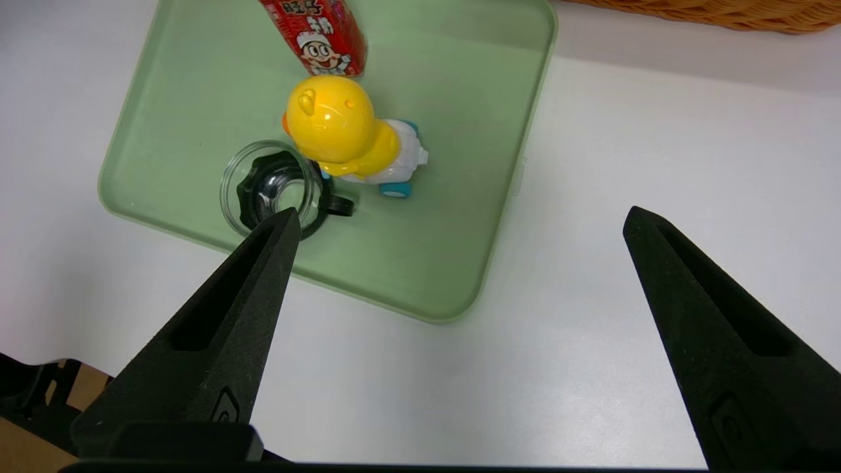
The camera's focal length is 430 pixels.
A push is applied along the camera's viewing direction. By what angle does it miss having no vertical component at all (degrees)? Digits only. 74
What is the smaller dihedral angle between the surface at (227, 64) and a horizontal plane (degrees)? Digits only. 1
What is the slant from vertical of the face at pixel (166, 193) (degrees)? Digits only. 90
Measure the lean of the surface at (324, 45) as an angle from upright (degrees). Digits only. 14
